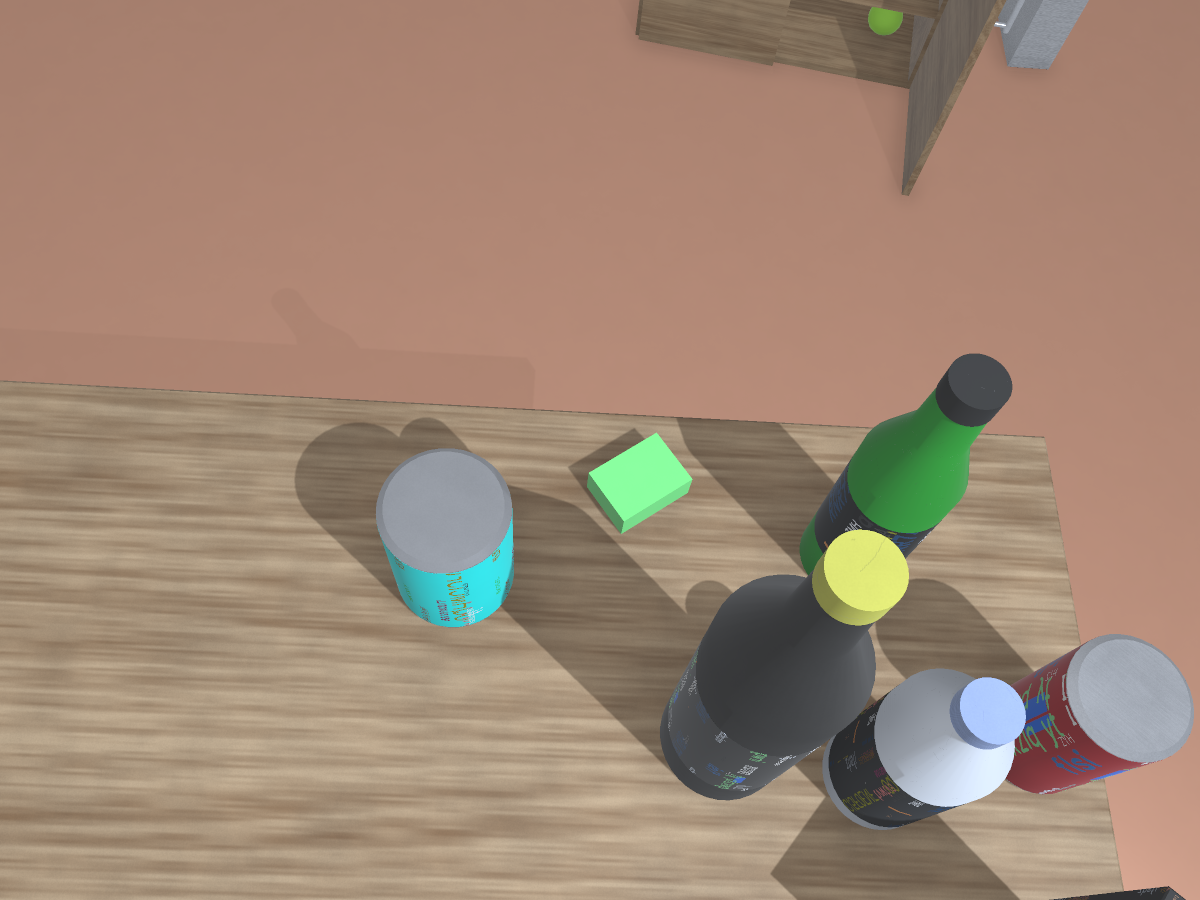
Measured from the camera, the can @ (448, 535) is 56.6 cm away.
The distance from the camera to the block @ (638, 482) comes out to 68.3 cm.
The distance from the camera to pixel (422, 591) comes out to 59.6 cm.
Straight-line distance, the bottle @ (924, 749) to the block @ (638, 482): 25.4 cm.
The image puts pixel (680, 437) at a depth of 72.4 cm.
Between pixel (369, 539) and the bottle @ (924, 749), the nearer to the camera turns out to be the bottle @ (924, 749).
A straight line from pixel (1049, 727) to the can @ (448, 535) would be 33.7 cm long.
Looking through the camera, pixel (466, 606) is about 61.8 cm away.
